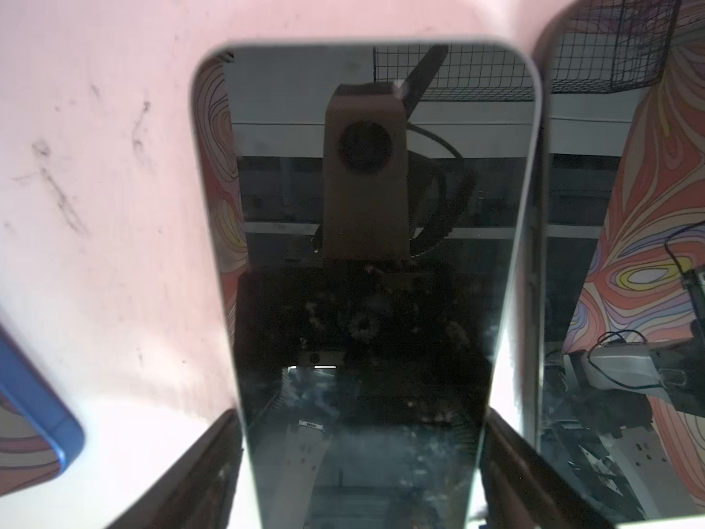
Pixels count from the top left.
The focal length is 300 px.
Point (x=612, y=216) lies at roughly 6.9 centimetres from the camera.
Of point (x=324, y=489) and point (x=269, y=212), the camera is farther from point (x=324, y=489).
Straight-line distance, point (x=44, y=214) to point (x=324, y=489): 10.7 centimetres.
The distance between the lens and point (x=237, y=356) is 8.2 centimetres.
